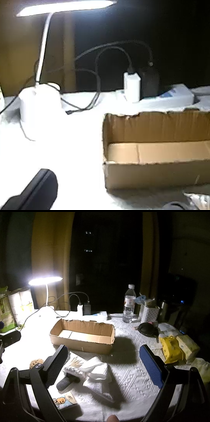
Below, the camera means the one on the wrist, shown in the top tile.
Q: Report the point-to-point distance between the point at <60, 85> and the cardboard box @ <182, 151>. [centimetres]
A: About 45.4 cm
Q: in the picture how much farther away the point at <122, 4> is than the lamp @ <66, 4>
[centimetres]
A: About 40.5 cm
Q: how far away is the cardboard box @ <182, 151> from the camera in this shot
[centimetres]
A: About 42.3 cm
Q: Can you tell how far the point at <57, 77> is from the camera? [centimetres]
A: About 72.2 cm
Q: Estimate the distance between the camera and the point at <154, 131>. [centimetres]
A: About 43.7 cm
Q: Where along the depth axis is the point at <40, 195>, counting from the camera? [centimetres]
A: About 9.6 cm
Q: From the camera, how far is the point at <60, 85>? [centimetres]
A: About 74.2 cm
